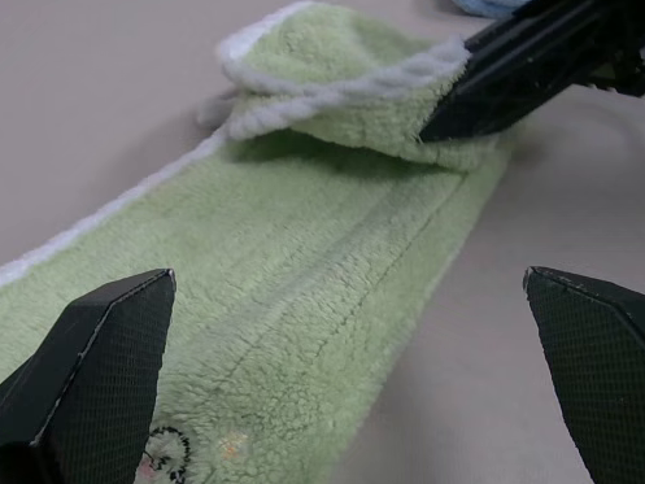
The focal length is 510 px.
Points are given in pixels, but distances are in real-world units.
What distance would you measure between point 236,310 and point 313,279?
26mm

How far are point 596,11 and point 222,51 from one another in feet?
0.45

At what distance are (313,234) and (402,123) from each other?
0.167 ft

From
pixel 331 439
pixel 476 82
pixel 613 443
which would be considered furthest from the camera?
pixel 476 82

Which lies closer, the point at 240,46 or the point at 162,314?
the point at 162,314

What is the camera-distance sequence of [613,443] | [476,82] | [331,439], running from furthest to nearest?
[476,82]
[331,439]
[613,443]

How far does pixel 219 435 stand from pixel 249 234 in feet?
0.26

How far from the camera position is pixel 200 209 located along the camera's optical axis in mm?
193

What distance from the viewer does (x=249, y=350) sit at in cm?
13.5

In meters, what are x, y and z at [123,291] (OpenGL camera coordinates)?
(-0.032, -0.008, -0.082)

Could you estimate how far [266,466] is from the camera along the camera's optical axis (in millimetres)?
120

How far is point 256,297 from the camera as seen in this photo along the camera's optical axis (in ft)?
0.51

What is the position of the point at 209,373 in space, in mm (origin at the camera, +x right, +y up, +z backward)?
(-28, -33, -127)

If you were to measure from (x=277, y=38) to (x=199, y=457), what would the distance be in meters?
0.17

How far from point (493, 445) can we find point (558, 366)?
5.5 centimetres

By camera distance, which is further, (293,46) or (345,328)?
(293,46)

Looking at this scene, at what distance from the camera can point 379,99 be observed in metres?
0.18

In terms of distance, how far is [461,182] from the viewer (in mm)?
208

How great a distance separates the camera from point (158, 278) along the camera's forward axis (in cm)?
9.6

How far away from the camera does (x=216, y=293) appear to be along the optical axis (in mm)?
159

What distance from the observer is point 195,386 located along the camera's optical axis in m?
0.12

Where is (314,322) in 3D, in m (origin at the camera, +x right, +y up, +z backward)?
(-0.002, -0.023, -0.146)

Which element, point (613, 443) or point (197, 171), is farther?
point (197, 171)
